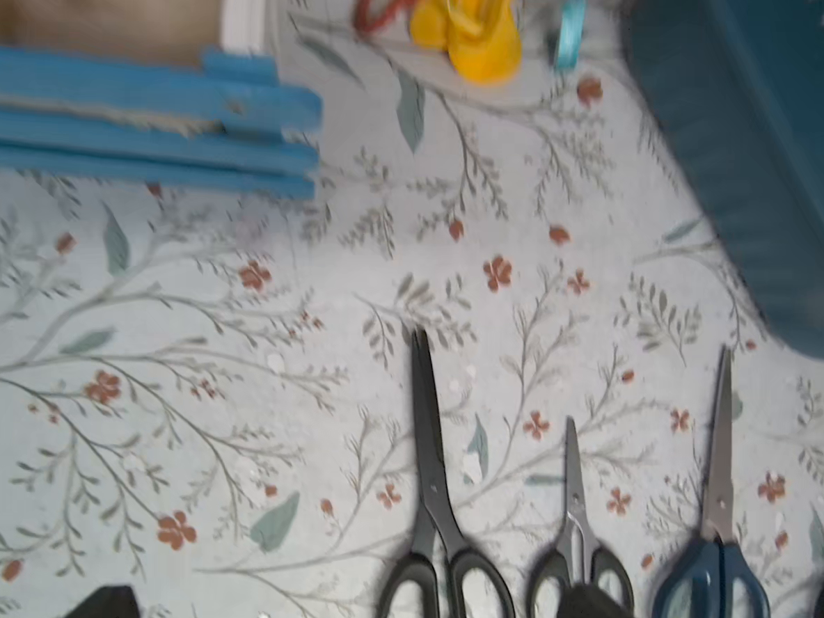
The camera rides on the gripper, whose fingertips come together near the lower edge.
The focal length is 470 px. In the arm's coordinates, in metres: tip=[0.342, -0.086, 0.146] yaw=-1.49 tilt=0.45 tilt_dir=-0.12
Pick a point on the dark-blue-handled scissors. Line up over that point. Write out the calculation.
Dark-blue-handled scissors: at (709, 568)
Where the gripper would land: (334, 442)
Offset right in the picture ~ 0.199 m
Offset up in the picture ~ -0.066 m
Picture right, in the arm's axes = (cos(yaw), sin(yaw)) = (cos(-1.49), sin(-1.49)) = (0.081, -0.997)
Picture up, in the arm's axes = (-sin(yaw), cos(yaw)) = (0.997, 0.081)
Move = offset right * picture right + offset up * picture up = 0.199 * (0.081, -0.997) + (-0.066) * (0.997, 0.081) = (-0.050, -0.204) m
Target = tip + move = (0.342, -0.086) + (-0.050, -0.204) = (0.292, -0.290) m
Distance to move = sqrt((-0.050)**2 + (-0.204)**2) = 0.210 m
Already lined up (within 0.02 m)? 0.210 >= 0.02, so no
